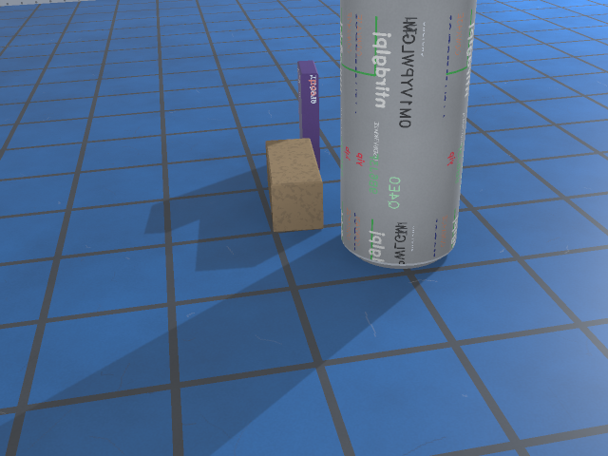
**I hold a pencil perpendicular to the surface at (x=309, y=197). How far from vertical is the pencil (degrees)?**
90

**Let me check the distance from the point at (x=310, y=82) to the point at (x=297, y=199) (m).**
0.08

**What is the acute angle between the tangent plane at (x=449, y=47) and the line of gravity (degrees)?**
0

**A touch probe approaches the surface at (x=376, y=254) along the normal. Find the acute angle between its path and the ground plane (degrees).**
0

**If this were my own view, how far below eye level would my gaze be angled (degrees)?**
28

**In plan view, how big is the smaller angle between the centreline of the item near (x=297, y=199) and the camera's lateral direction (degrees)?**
85

